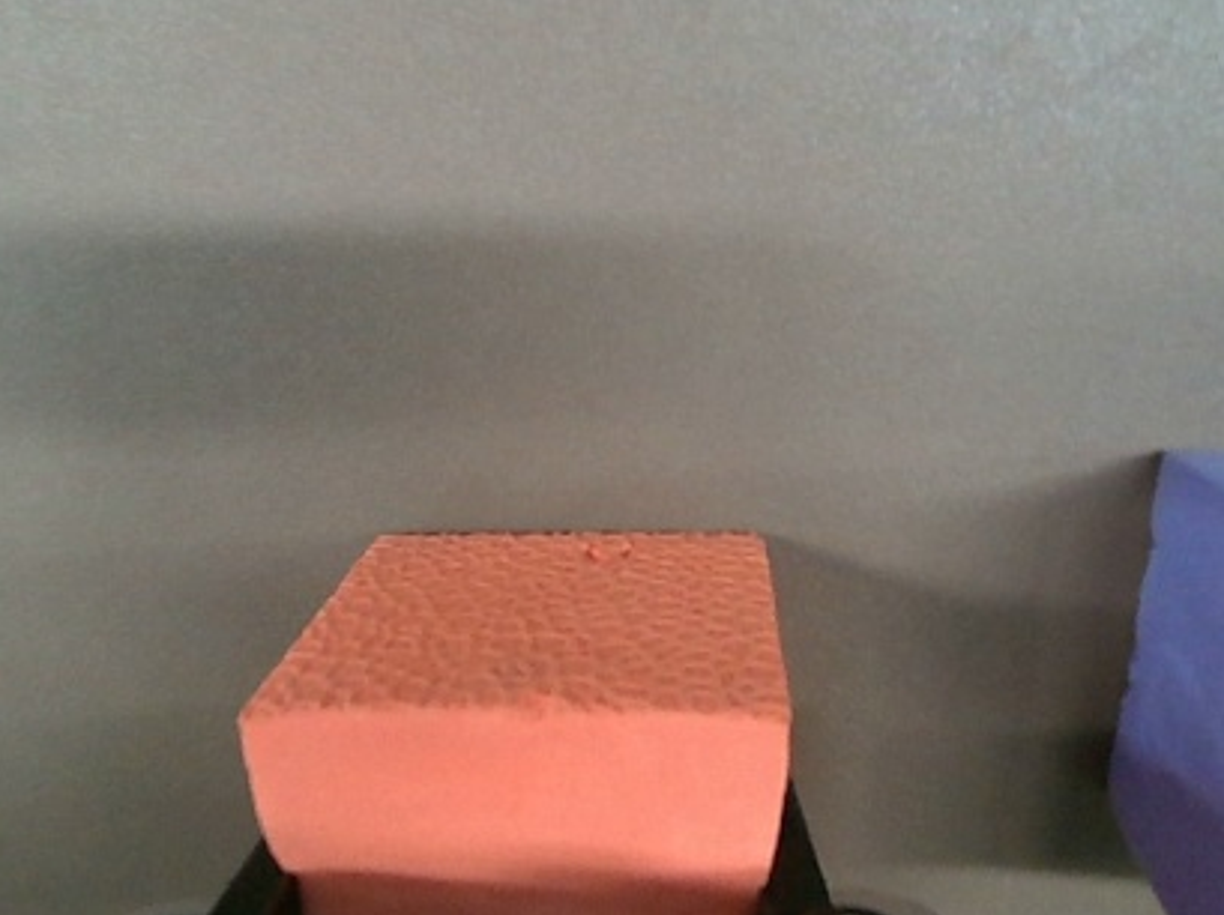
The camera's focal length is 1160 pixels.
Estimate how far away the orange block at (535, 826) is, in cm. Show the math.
Actual size ≈ 5.5 cm
Edge pixels: (261, 826), (776, 826)
Size in pixels = 776 − 261 = 515 px
Distance from the camera = focal length × actual size ÷ size in pixels = 1160 × 5.5 ÷ 515 = 12.4 cm
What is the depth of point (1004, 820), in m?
0.181
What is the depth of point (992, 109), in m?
0.158
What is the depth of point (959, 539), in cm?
17.2
